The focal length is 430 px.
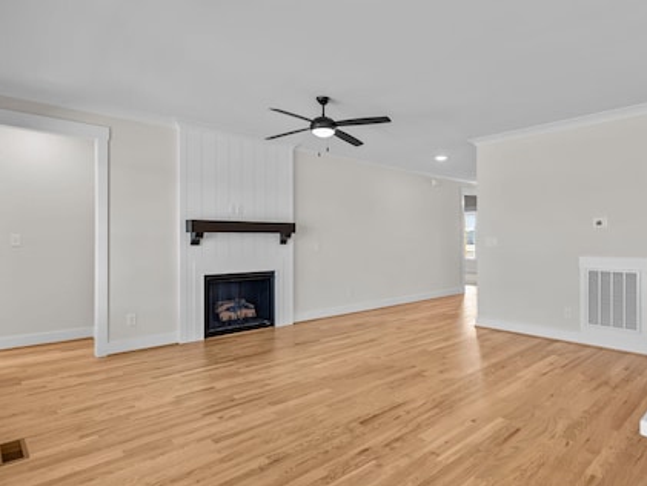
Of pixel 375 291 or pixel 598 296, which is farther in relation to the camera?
pixel 375 291

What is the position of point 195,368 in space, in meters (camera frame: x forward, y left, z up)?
(4.14, 1.13, -1.15)

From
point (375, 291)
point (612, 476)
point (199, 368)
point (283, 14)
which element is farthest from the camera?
point (375, 291)

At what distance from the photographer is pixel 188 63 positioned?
11.4ft

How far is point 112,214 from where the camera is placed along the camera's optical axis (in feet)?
15.7

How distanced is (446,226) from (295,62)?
233 inches

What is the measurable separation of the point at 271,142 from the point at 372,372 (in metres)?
3.41

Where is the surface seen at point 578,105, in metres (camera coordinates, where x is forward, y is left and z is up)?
(3.95, -2.54, 1.37)

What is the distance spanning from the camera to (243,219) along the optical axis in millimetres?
5638

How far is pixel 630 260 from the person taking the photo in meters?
4.00

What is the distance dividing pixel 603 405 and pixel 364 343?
2.49 m

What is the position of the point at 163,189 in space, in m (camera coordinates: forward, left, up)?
(5.10, 1.74, 0.60)

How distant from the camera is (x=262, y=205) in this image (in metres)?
5.81

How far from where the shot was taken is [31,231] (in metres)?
5.37

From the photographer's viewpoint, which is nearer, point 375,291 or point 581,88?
point 581,88

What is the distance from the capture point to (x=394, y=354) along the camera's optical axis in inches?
169

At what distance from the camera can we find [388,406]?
297cm

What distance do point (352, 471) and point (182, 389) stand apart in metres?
1.84

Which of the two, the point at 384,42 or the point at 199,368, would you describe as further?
the point at 199,368

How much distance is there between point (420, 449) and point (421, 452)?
0.03 meters

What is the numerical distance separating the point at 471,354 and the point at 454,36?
9.60 ft

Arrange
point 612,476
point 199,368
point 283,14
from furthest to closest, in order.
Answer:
point 199,368
point 283,14
point 612,476

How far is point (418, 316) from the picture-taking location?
20.8ft
